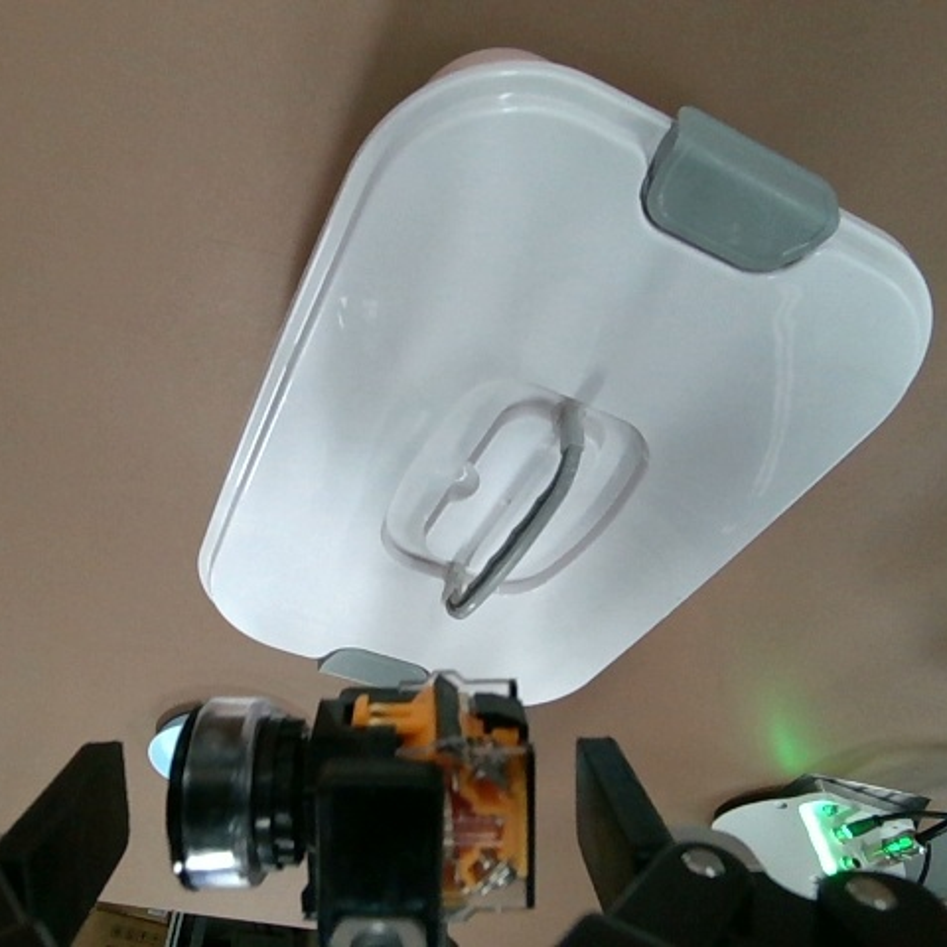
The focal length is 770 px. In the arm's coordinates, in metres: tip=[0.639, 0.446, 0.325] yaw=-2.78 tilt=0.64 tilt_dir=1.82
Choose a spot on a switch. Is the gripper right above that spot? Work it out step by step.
Switch: at (417, 792)
Where the gripper would land: (350, 754)
Gap right in the image ≈ 0.014 m
Gap up in the image ≈ 0.001 m
Image right, in the arm's axes = (cos(yaw), sin(yaw)) = (cos(-2.78), sin(-2.78)) = (-0.935, -0.354)
Image up, in the arm's axes = (-sin(yaw), cos(yaw)) = (0.354, -0.935)
Move = gap right · image right + gap up · image up = 0.014 · (-0.935, -0.354) + 0.001 · (0.354, -0.935) = (-0.013, -0.006) m
Target = tip + move = (0.639, 0.446) + (-0.013, -0.006) = (0.626, 0.440) m
Length of the move = √((-0.013)² + (-0.006)²) = 0.014 m
Lined up (within 0.02 m)? 0.014 < 0.02, so yes
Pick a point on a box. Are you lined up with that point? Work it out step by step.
Box: at (555, 356)
Where the gripper would land: (350, 754)
Gap right in the image ≈ 0.059 m
Gap up in the image ≈ -0.012 m (measured in the arm's xy plane; from this camera angle, the point appears above the landing spot)
Image right, in the arm's axes = (cos(yaw), sin(yaw)) = (cos(-2.78), sin(-2.78)) = (-0.935, -0.354)
Image up, in the arm's axes = (-sin(yaw), cos(yaw)) = (0.354, -0.935)
Move = gap right · image right + gap up · image up = 0.059 · (-0.935, -0.354) + (-0.012) · (0.354, -0.935) = (-0.059, -0.010) m
Target = tip + move = (0.639, 0.446) + (-0.059, -0.010) = (0.580, 0.436) m
Length of the move = √((-0.059)² + (-0.010)²) = 0.060 m
Lined up (within 0.02 m)? 0.060 ≥ 0.02, so no
